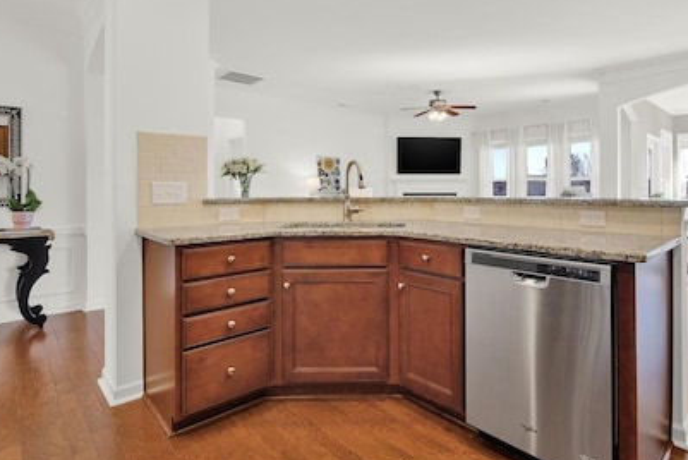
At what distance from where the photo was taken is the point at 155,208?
2.71 meters

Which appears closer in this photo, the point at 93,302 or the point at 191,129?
the point at 191,129

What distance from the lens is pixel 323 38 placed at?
182 inches

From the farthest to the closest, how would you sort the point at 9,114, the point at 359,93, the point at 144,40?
the point at 359,93 → the point at 9,114 → the point at 144,40

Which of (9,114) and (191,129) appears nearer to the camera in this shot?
(191,129)

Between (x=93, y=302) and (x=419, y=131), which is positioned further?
(x=419, y=131)

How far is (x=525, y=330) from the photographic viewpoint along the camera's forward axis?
67.2 inches

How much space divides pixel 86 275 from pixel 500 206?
3.89 metres

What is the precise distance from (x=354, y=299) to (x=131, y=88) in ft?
5.57

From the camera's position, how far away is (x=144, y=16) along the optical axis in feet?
8.47

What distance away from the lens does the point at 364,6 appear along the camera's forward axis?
374cm

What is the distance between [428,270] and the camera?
2.17 m

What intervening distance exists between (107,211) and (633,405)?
8.91 ft

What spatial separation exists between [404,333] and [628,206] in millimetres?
1297

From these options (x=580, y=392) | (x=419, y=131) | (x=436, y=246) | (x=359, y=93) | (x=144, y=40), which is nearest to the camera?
(x=580, y=392)

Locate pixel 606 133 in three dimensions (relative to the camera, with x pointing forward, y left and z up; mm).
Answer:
(5263, -3545, 1302)

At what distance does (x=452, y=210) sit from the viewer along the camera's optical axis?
2.79 metres

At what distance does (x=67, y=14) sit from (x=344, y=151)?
5.12 meters

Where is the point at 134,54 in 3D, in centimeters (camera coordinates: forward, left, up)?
(256, 113, 99)

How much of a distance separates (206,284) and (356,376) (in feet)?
3.00

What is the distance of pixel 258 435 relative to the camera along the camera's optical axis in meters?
2.22

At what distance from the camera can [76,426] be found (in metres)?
2.44

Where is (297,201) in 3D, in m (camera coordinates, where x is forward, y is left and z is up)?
(2.98, 0.28, 0.20)
